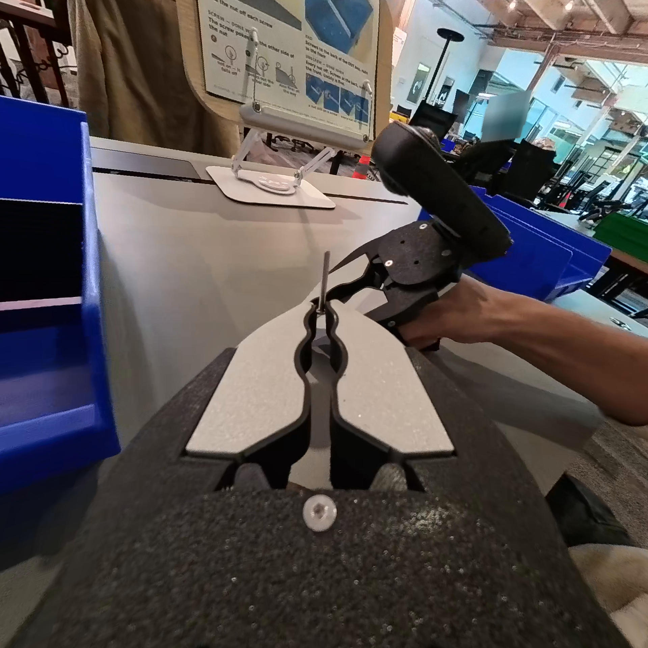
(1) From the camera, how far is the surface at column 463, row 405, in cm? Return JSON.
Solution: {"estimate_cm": 7.4}
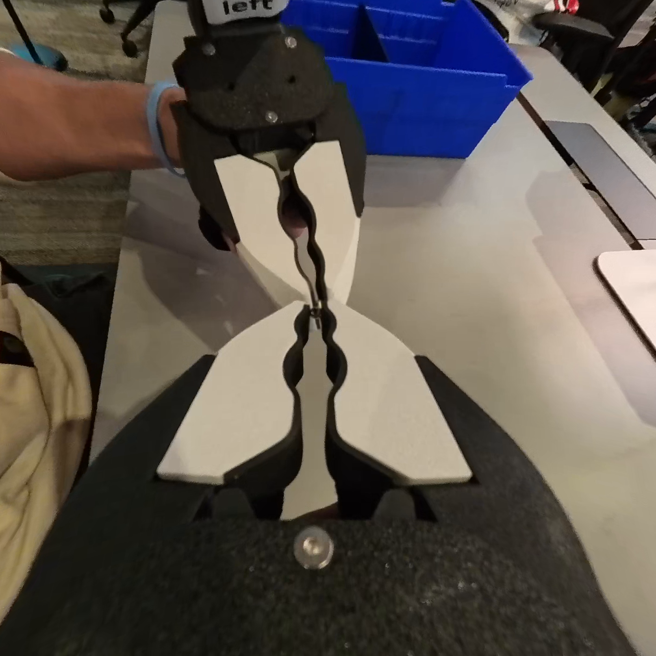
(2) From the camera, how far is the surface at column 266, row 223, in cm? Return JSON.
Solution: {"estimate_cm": 14.9}
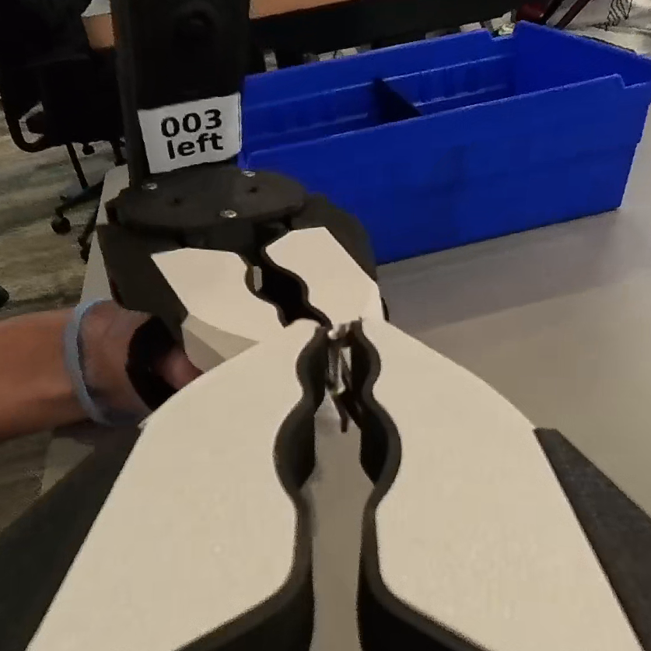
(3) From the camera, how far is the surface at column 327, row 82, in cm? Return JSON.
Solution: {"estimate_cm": 57.9}
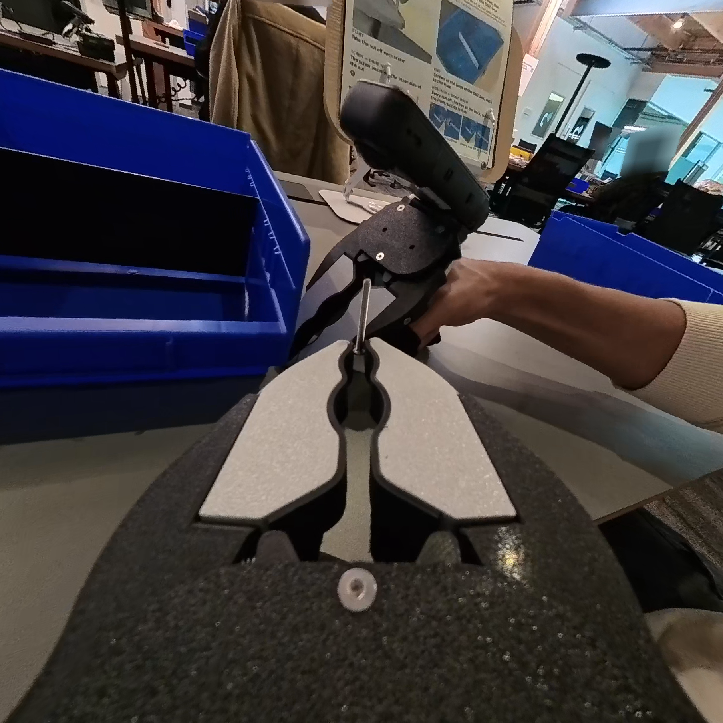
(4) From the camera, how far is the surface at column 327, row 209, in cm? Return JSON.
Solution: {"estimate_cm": 57.1}
